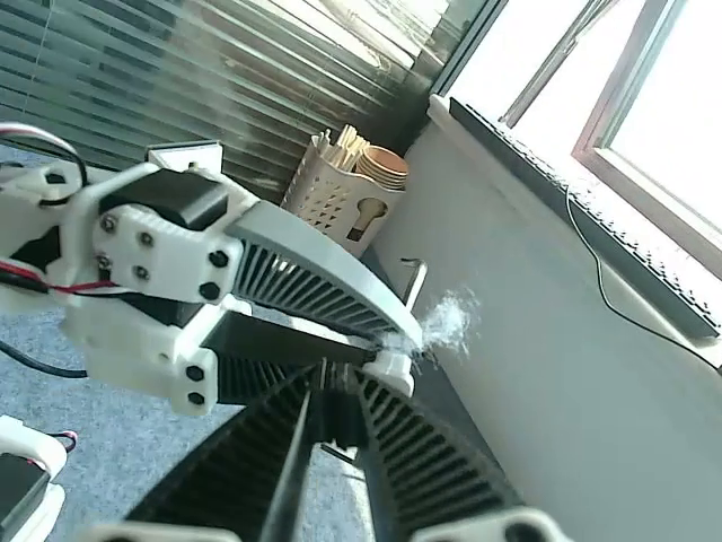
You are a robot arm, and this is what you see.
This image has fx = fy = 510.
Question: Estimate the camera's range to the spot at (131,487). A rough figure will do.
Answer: about 37 centimetres

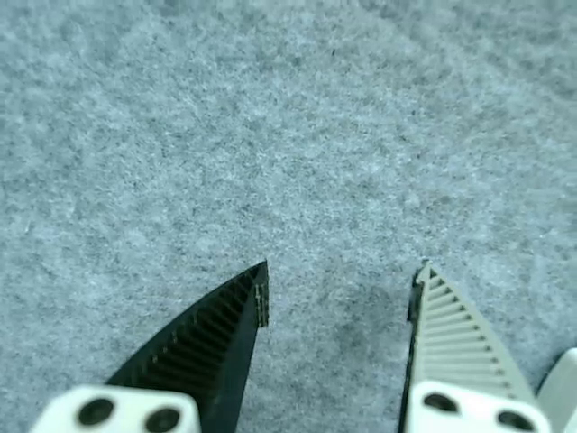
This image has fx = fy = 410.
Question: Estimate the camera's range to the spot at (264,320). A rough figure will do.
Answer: about 13 centimetres

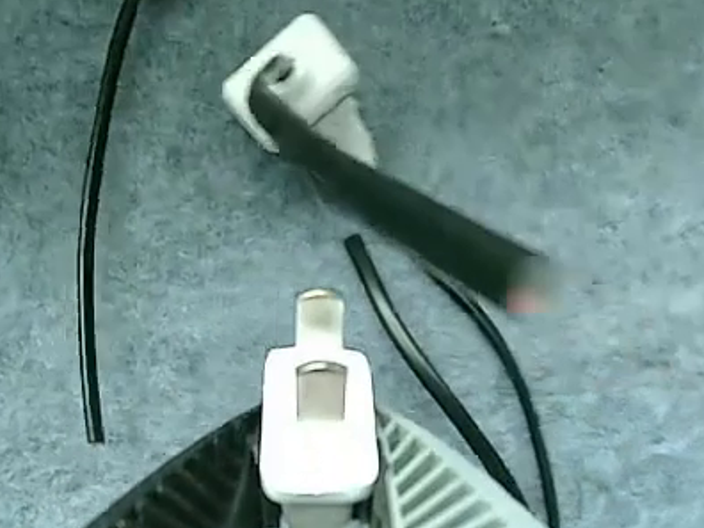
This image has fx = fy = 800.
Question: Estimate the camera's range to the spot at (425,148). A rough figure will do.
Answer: about 24 centimetres

